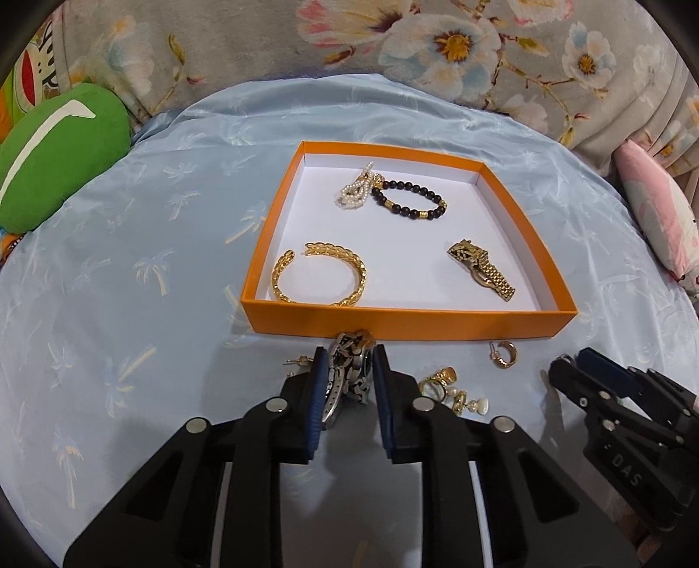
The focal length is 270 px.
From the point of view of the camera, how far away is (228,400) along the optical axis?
0.117 m

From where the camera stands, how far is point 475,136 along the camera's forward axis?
0.332 metres

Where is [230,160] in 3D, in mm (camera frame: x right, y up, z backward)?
(-147, 153, -283)

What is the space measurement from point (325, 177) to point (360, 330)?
7.19 inches

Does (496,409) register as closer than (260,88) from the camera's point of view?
Yes

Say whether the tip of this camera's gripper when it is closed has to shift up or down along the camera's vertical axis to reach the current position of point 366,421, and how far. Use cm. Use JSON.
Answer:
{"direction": "down", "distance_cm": 3.2}

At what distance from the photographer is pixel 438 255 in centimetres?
19.6

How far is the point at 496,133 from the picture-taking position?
0.345 meters

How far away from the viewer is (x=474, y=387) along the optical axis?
131 mm

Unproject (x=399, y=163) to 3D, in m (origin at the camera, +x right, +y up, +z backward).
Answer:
(0.055, 0.131, -0.268)

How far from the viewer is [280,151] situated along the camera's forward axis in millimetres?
301

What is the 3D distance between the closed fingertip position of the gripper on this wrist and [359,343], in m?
0.008

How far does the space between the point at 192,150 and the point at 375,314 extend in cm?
35.1

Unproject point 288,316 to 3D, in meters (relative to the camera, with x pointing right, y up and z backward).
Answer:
(-0.030, -0.016, -0.130)

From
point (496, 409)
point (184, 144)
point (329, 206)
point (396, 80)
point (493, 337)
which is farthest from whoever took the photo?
point (396, 80)

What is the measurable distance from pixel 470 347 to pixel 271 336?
11.7cm

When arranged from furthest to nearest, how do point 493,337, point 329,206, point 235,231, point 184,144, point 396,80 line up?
point 396,80 → point 184,144 → point 329,206 → point 235,231 → point 493,337

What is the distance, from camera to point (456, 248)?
0.192 metres

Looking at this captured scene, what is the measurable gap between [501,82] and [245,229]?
53.3 centimetres

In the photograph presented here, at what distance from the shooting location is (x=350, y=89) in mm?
315

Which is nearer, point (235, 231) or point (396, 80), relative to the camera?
point (235, 231)

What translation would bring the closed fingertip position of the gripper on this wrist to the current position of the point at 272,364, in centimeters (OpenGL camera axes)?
(-4.0, -0.7, -0.3)

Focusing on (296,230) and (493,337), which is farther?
(296,230)

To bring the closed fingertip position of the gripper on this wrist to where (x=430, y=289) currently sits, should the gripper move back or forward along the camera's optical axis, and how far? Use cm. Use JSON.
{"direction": "forward", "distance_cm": 4.4}

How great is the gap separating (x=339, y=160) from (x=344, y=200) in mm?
72

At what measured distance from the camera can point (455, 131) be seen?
32.9cm

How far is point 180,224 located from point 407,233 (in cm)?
19.9
